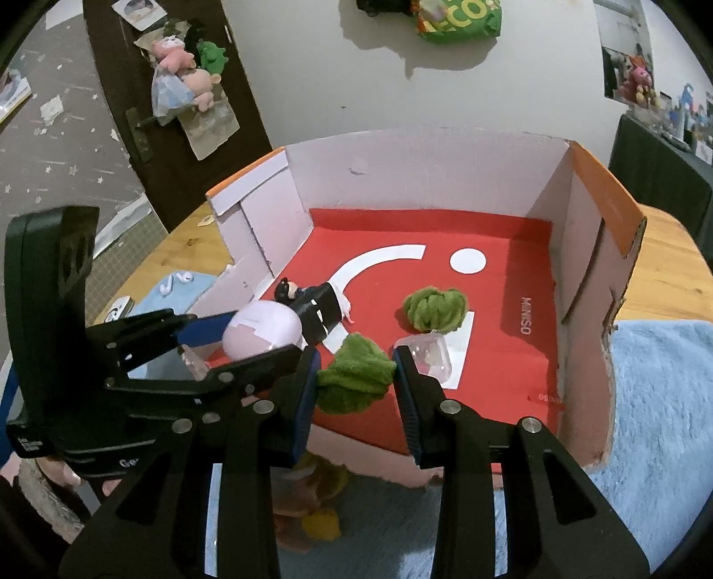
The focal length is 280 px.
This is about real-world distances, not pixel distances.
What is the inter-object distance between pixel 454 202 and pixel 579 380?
0.181 m

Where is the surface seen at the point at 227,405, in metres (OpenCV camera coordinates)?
(-0.053, 0.051, 0.098)

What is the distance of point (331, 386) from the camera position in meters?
0.101

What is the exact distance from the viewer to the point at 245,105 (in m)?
1.205

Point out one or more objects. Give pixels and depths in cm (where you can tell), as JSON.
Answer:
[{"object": "small clear plastic case", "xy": [425, 353]}, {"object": "light blue fluffy mat", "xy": [659, 401]}, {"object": "green fuzzy scrunchie", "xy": [354, 372], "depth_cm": 9.9}, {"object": "orange-and-yellow toy", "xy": [311, 511], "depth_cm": 10.6}]

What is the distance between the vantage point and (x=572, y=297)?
0.483 feet

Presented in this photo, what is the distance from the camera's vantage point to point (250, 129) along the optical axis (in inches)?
51.01

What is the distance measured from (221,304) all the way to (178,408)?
0.142m

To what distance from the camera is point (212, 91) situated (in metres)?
0.945

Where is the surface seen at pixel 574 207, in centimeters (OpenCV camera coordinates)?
(16.9, -5.9, 15.5)

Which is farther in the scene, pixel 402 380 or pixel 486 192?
pixel 486 192

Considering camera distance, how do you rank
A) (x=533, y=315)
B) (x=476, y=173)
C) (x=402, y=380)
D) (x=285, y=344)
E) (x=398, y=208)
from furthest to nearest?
(x=398, y=208) > (x=476, y=173) > (x=533, y=315) > (x=285, y=344) > (x=402, y=380)

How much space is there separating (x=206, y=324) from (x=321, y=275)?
124 mm

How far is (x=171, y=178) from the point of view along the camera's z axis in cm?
94.5

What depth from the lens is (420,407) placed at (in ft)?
0.251

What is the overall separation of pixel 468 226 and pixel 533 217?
0.211 feet

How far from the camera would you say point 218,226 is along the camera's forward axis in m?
0.209

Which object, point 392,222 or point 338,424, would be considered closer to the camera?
point 338,424
